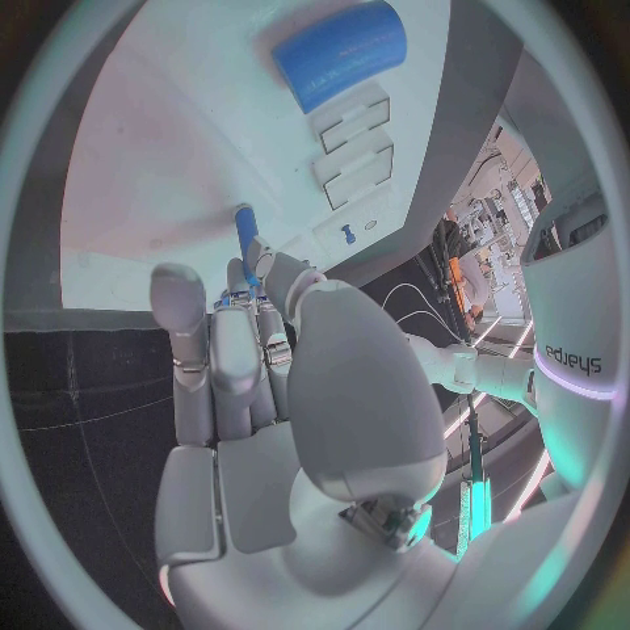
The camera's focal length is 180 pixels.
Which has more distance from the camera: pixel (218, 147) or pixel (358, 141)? pixel (358, 141)
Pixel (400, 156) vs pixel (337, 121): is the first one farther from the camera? yep
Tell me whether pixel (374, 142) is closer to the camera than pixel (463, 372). yep
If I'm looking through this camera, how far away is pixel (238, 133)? 81 millimeters
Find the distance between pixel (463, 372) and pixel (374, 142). 500 millimeters
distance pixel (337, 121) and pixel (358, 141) 22 millimeters
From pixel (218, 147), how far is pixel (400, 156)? 174 millimeters
